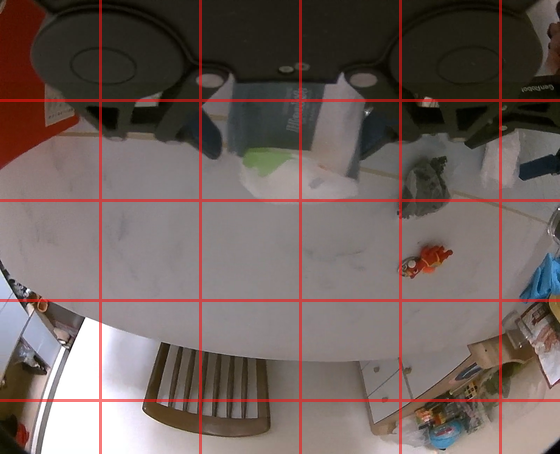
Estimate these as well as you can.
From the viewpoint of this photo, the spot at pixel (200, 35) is 4.2 centimeters away.
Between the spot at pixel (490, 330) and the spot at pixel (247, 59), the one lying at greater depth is the spot at pixel (490, 330).
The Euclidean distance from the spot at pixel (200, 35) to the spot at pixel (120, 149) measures 18.4 centimeters.
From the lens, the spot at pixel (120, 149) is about 18.0 centimeters away.
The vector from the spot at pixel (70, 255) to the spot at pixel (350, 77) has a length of 34.1 centimeters.
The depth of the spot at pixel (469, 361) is 42.8 centimeters.
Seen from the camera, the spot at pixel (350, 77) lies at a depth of 5.6 centimeters.
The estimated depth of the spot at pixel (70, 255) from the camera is 23.5 centimeters.
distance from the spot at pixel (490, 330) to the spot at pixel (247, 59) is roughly 65.2 centimeters
